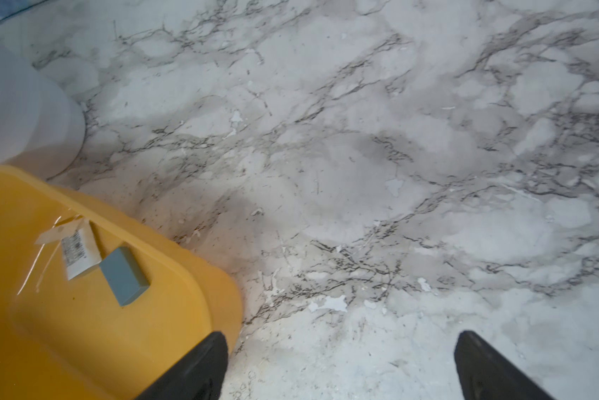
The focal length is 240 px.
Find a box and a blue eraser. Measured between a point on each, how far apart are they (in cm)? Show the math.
Box: pixel (104, 331), depth ~ 21.8 cm
Blue eraser: pixel (123, 277), depth ~ 21.3 cm
Gap across the image ~ 5.3 cm
Depth gap = 21.8 - 21.3 = 0.5 cm
Distance = sqrt(gap across the image**2 + depth gap**2) = sqrt(5.3**2 + 0.5**2) = 5.3 cm
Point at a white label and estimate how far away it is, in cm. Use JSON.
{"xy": [77, 250], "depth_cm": 22.2}
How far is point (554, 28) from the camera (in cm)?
21.0
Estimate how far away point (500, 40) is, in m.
0.215
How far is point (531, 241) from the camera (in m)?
0.190
